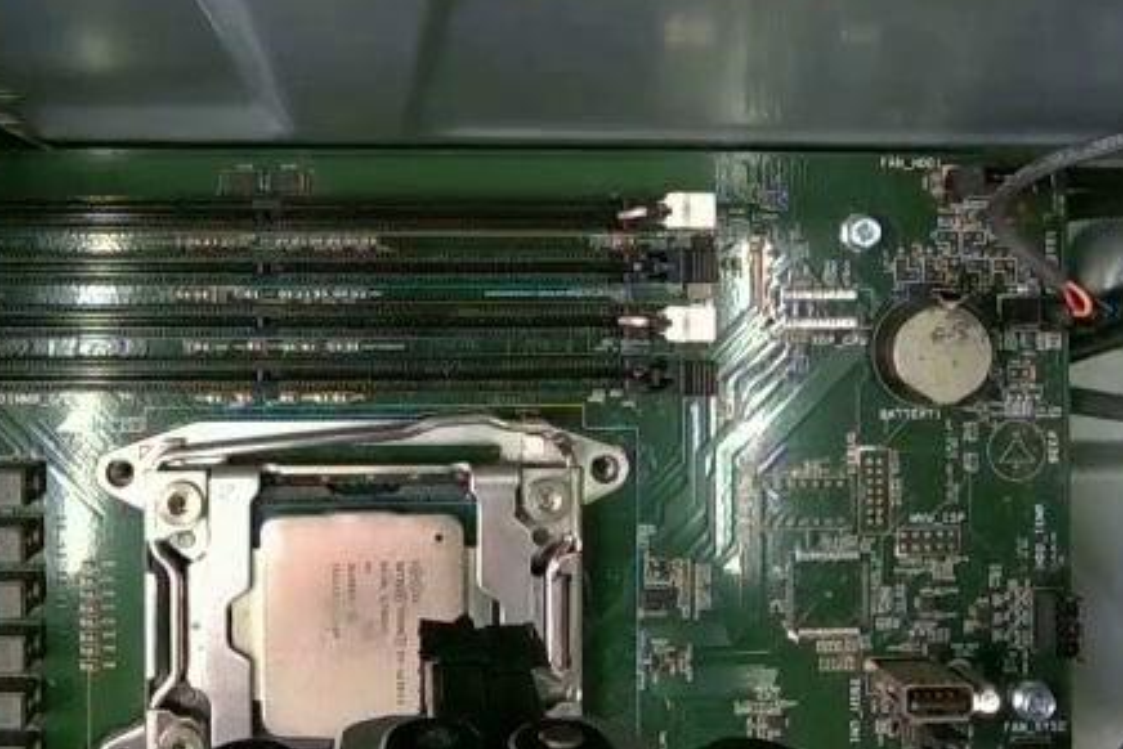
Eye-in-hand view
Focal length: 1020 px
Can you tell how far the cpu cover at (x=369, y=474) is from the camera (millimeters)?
Roughly 195 millimeters from the viewpoint.

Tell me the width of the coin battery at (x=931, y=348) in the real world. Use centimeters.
Just about 2.3 centimeters.

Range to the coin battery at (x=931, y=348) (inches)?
The depth is 7.8 inches.

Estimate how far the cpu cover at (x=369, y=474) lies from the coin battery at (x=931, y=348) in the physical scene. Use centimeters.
Best guess: 11.2 centimeters.

